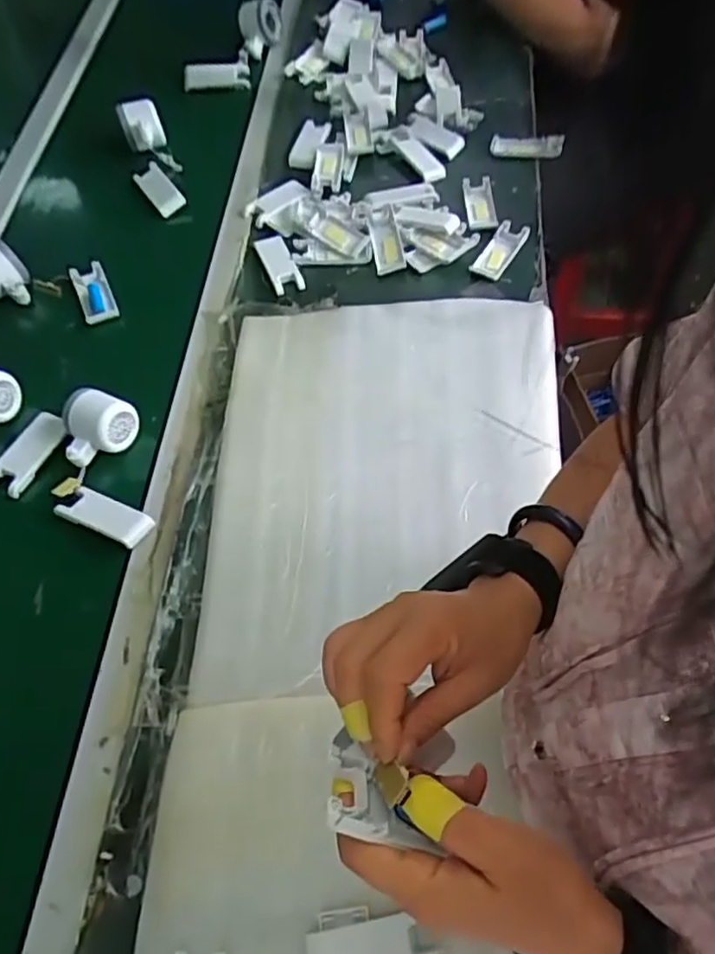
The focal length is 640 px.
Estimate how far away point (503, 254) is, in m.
0.867
